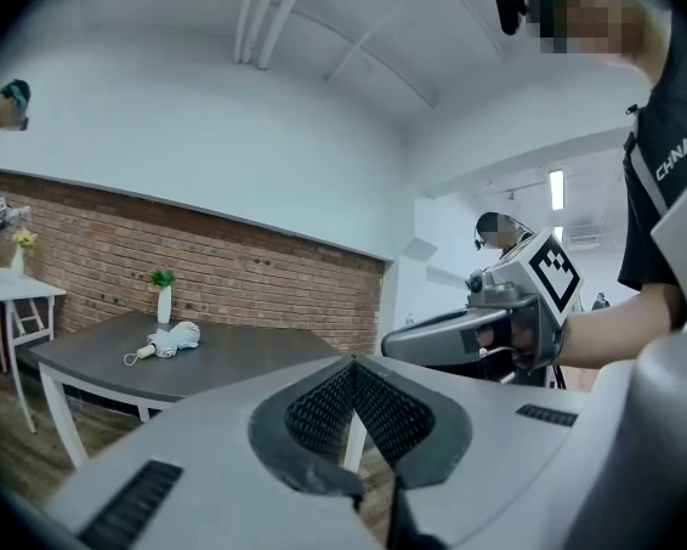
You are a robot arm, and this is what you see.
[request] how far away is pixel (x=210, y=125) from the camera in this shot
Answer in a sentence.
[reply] It's 871 millimeters away.
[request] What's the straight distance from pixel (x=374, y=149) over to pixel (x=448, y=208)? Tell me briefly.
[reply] Roughly 1396 millimeters in a straight line.
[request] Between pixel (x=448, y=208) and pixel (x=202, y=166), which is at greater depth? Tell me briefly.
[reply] Looks like pixel (x=448, y=208).
